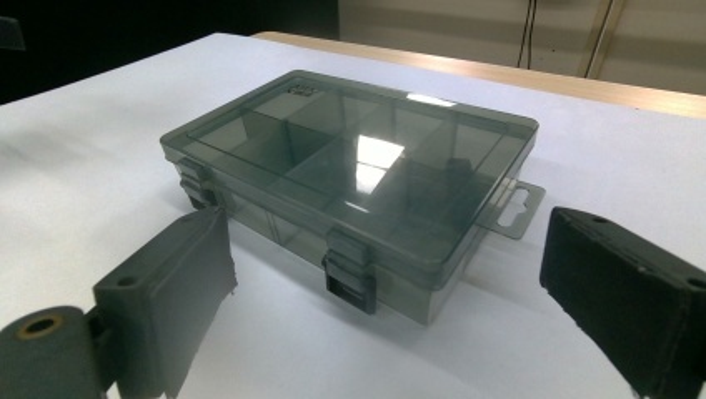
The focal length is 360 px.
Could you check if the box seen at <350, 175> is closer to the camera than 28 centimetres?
Yes.
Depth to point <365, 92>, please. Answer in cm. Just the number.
26.5
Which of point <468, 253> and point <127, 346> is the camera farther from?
point <468, 253>
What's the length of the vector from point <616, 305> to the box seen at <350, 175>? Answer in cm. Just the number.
13.3
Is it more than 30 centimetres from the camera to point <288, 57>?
Yes.
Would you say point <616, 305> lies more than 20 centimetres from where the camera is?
No.
